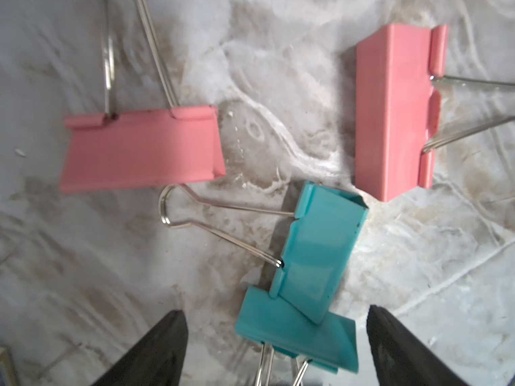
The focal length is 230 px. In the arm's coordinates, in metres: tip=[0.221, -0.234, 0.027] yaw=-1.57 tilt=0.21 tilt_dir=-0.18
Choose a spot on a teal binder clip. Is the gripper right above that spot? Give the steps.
Teal binder clip: at (329, 214)
Spot straight below the gripper: (277, 320)
Gap right in the picture ≈ 0.020 m
Gap up in the picture ≈ 0.042 m
Picture right, in the arm's axes = (cos(yaw), sin(yaw)) = (cos(-1.57), sin(-1.57)) = (0.001, -1.000)
Picture up, in the arm's axes = (-sin(yaw), cos(yaw)) = (1.000, 0.001)
Move = gap right × picture right + gap up × picture up = 0.020 × (0.001, -1.000) + 0.042 × (1.000, 0.001) = (0.042, -0.020) m
Goal = tip + move = (0.221, -0.234) + (0.042, -0.020) = (0.263, -0.254) m
Length of the move = √(0.042² + (-0.020)²) = 0.047 m
Lined up (within 0.02 m)? 0.047 ≥ 0.02, so no
